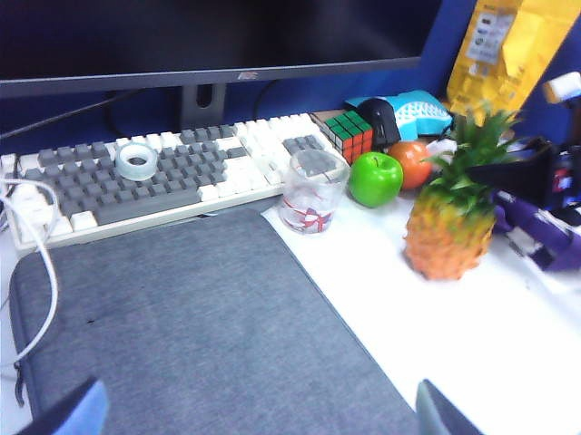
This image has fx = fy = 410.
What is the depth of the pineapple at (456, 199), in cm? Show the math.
True size ≈ 19.4 cm
Opposite edges: (436, 278), (477, 125)
Size in the image = √((477 - 436)² + (278 - 125)²) = 158 px
Depth = focal length × true size / size in the image = 410 × 19.4 / 158 = 50.3 cm
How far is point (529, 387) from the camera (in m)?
0.444
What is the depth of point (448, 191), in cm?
49.3
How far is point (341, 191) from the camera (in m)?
0.529
